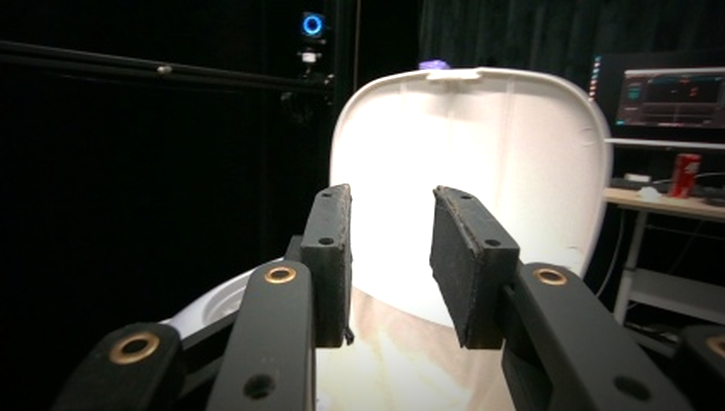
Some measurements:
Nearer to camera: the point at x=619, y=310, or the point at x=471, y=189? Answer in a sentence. The point at x=619, y=310 and the point at x=471, y=189 differ in depth, and the closer of them is the point at x=471, y=189.
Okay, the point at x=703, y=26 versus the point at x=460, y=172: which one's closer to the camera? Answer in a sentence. Of the point at x=703, y=26 and the point at x=460, y=172, the camera is closer to the point at x=460, y=172.
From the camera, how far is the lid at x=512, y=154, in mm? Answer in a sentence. Seen from the camera, the lid at x=512, y=154 lies at a depth of 205 mm.
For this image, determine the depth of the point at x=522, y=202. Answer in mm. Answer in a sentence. The picture puts the point at x=522, y=202 at a depth of 204 mm.
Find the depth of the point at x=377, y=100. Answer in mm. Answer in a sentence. The camera is separated from the point at x=377, y=100 by 250 mm.
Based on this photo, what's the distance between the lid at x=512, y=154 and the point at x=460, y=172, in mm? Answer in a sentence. The lid at x=512, y=154 and the point at x=460, y=172 sit about 31 mm from each other.
